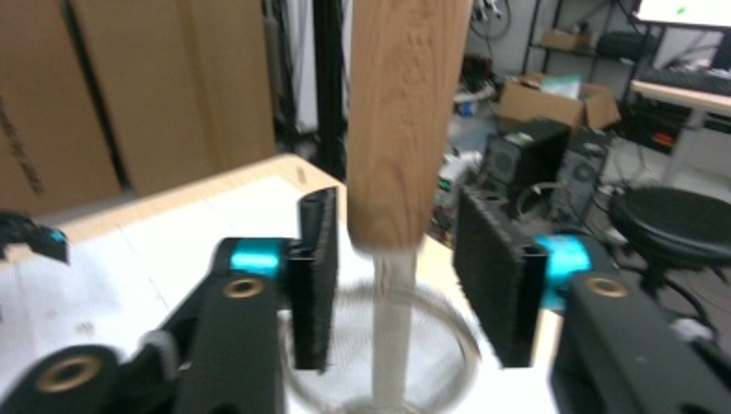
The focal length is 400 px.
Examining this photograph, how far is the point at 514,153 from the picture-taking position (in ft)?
5.279

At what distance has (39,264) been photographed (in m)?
0.514

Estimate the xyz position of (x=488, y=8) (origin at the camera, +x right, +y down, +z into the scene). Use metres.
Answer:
(0.904, -1.457, 2.962)

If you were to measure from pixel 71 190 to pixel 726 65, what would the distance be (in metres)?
2.643

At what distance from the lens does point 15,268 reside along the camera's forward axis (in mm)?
509

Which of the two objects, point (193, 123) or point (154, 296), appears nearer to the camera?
point (154, 296)

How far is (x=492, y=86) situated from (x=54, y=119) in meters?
2.868

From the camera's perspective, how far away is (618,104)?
2684 millimetres

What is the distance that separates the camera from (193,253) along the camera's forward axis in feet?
1.765

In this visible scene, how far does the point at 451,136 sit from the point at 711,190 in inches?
52.50

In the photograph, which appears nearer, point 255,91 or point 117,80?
point 117,80

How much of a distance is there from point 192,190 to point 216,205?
93 millimetres

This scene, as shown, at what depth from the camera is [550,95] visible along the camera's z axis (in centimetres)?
243.7

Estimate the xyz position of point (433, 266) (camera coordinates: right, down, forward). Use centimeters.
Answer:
(8.7, 7.6, 52.0)

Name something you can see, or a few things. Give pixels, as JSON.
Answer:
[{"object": "wooden handle", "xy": [403, 104]}]

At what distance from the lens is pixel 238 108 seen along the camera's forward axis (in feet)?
6.926

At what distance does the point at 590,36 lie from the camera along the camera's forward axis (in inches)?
107.21

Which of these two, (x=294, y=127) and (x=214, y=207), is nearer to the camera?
(x=214, y=207)
